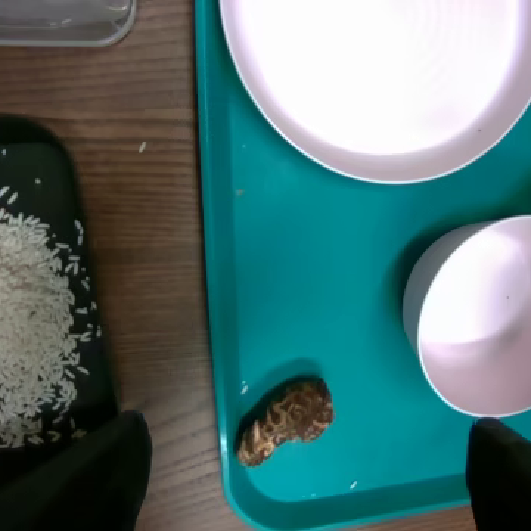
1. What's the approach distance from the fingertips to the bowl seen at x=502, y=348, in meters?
Around 0.197 m.
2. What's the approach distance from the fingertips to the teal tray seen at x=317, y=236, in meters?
Around 0.196 m.
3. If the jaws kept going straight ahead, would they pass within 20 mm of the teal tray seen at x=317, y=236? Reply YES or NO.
NO.
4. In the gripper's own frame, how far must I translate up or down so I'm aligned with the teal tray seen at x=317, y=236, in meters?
Down: 0.038 m.
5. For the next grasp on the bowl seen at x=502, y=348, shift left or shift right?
Right.
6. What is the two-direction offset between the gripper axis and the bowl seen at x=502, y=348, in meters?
Right: 0.131 m; down: 0.121 m.
